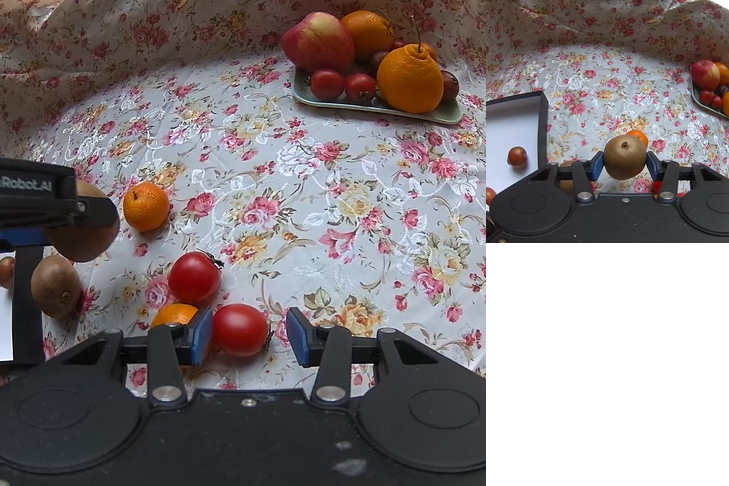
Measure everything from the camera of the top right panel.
<question>Give me the range from the camera to the open black box near (543, 115). (in centimeters)</question>
<answer>20.6</answer>
<question>Give me the range from the camera to the flowered tablecloth near (606, 84). (in centimeters)</question>
<answer>28.1</answer>
<question>Give me the range from the camera to the red apple near (705, 75). (in centimeters)</question>
<answer>26.6</answer>
<question>Give me the range from the camera to the dark reddish plum near (517, 156). (in centimeters)</question>
<answer>16.5</answer>
<question>Give me the range from the camera to the brown kiwi near (625, 158). (in centimeters)</question>
<answer>12.5</answer>
<question>Give me the range from the camera to the pale green plate near (700, 102). (in centimeters)</question>
<answer>30.3</answer>
<question>For a two-finger grasp, how wide is the brown kiwi near (625, 158), in centimeters?</question>
<answer>4.2</answer>
